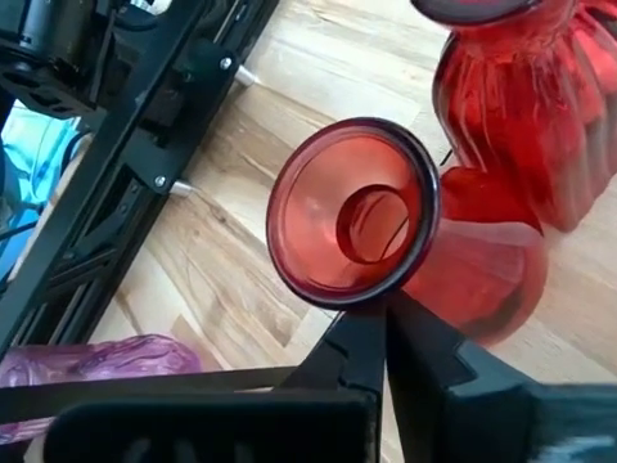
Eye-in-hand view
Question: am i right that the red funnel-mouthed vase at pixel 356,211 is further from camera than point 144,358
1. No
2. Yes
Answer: 1

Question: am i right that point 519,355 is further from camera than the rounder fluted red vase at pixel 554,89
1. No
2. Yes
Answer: 2

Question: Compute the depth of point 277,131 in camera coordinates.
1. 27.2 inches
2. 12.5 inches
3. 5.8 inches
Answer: 2

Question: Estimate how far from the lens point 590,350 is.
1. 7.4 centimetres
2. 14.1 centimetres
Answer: 2

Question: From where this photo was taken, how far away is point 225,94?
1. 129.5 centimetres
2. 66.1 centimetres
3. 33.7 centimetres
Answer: 3

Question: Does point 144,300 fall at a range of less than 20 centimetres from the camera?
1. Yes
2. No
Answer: 2

